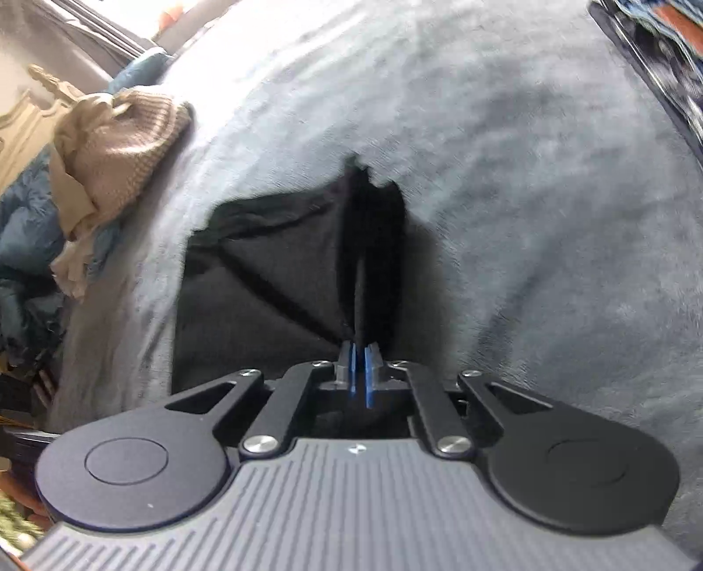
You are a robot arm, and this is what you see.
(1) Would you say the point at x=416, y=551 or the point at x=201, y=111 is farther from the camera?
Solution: point at x=201, y=111
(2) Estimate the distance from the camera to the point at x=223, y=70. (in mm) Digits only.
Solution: 580
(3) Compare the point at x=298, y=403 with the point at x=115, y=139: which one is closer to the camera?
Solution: point at x=298, y=403
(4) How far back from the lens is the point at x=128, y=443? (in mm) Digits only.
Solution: 49
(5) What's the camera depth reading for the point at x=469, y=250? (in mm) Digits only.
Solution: 195
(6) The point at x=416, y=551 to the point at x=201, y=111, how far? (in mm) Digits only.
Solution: 694
